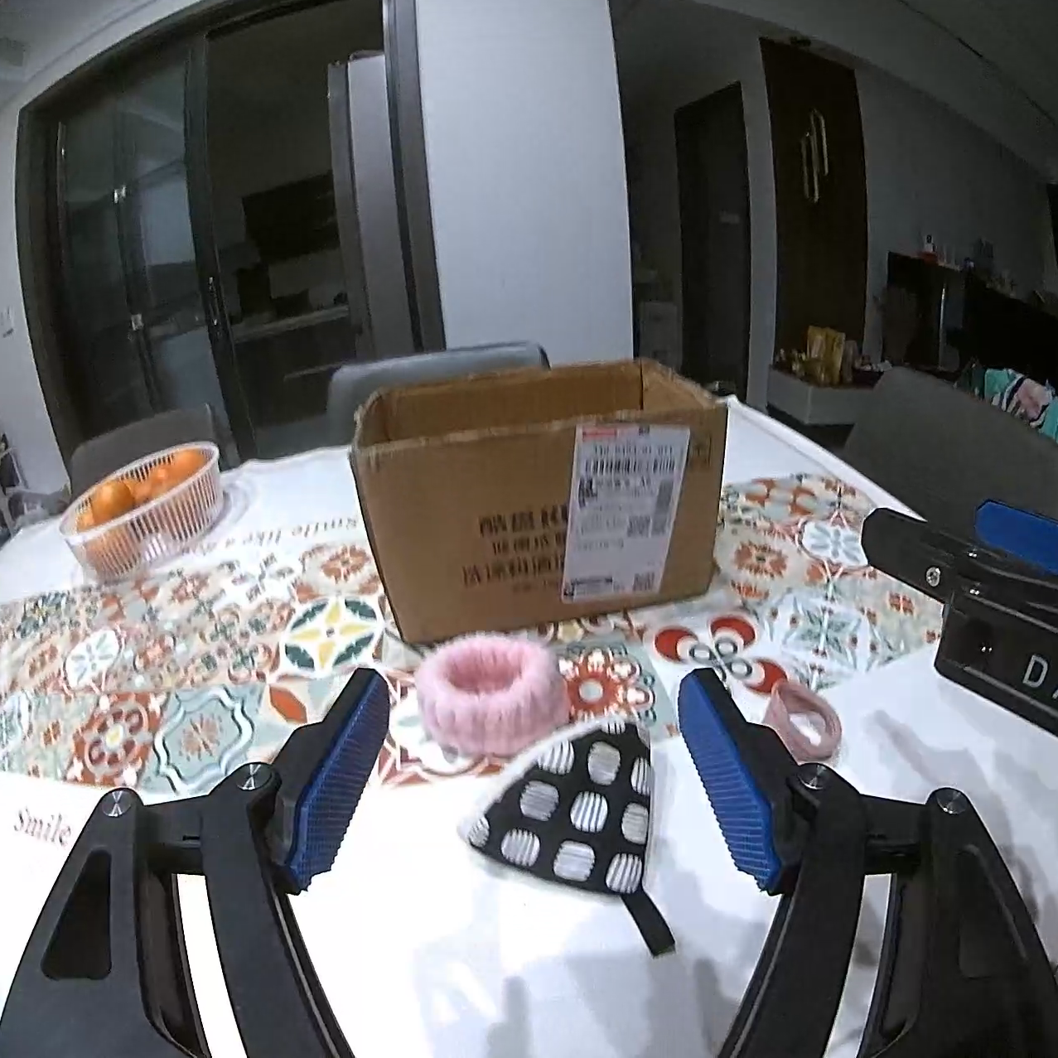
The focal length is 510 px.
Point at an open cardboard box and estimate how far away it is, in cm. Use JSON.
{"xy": [540, 504], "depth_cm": 30.5}
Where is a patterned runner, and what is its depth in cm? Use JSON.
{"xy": [126, 678], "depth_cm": 32.5}
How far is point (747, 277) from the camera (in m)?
2.451
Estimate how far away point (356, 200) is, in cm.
130.7
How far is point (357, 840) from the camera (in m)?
0.225
